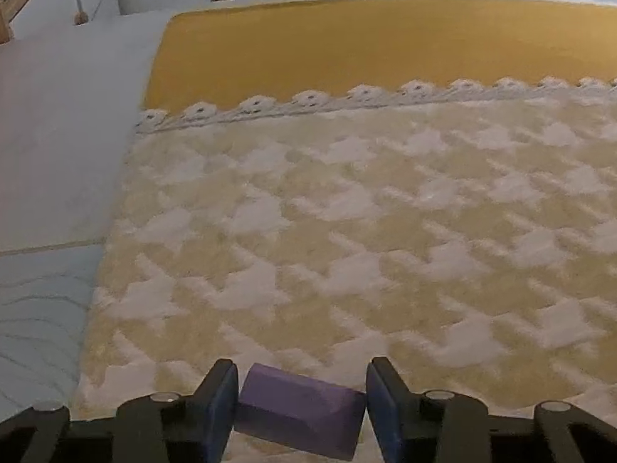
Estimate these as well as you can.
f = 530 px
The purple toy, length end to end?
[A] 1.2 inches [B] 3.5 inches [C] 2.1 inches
[A] 1.2 inches
